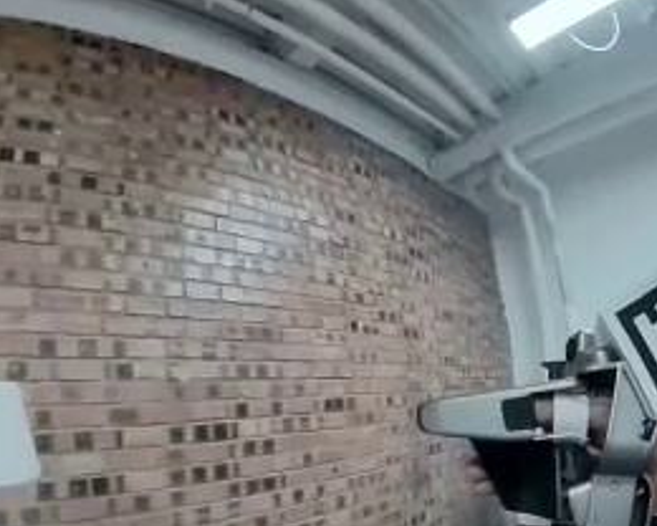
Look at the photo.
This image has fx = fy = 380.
(1) Which one is less deep in the scene, the spot at (162, 350) or the spot at (231, 335)?
Solution: The spot at (162, 350).
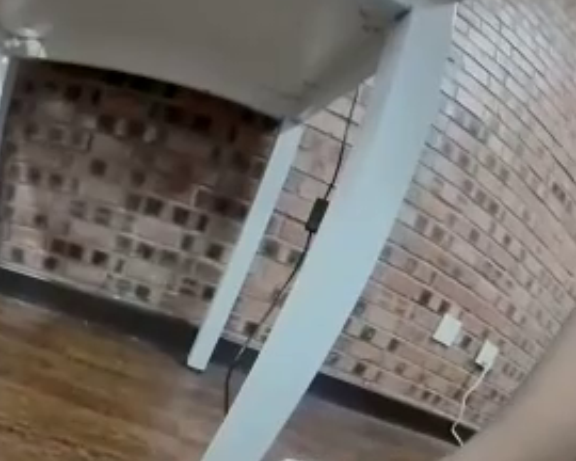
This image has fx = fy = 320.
(2) Which one is less deep in the scene, the spot at (329, 425) or the spot at (43, 291)?
Solution: The spot at (43, 291).
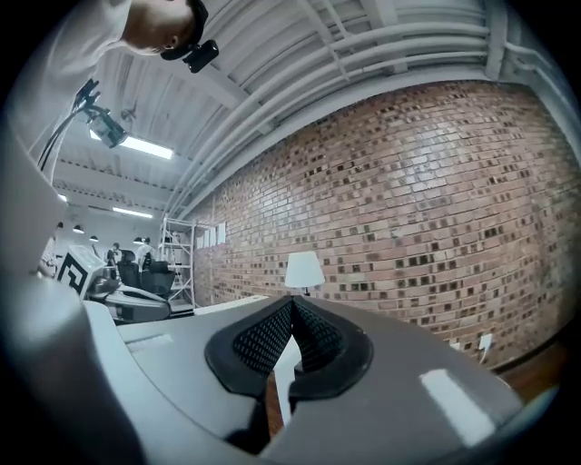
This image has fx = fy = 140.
(3) Which one is less deep in the scene, the spot at (353, 298) or the spot at (258, 161)?
Solution: The spot at (353, 298).
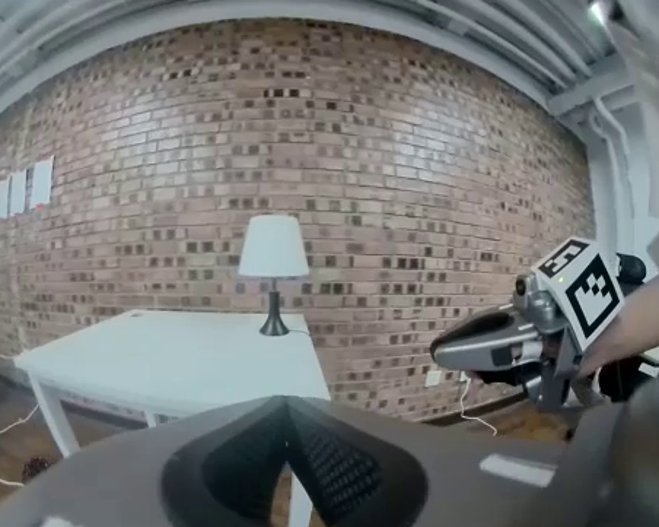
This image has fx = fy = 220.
(4) Which one is less deep in the scene, the spot at (254, 318) or the spot at (347, 266)?
Solution: The spot at (254, 318).
